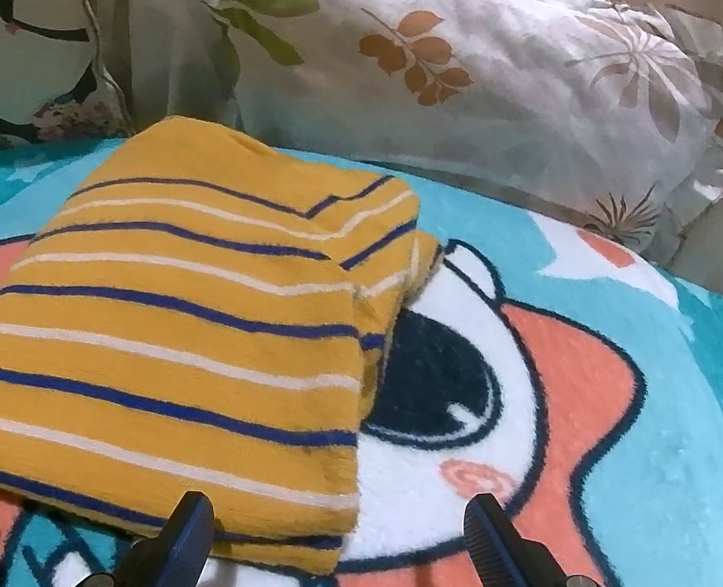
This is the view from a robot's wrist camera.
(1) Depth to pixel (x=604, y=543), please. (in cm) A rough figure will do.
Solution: 17
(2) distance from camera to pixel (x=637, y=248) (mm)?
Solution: 391
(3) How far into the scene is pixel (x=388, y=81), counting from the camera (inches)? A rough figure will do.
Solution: 12
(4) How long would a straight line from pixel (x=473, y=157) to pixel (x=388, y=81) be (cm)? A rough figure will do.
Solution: 10
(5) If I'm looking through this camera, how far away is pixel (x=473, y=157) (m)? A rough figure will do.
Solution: 0.35
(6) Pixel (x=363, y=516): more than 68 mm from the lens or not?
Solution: yep
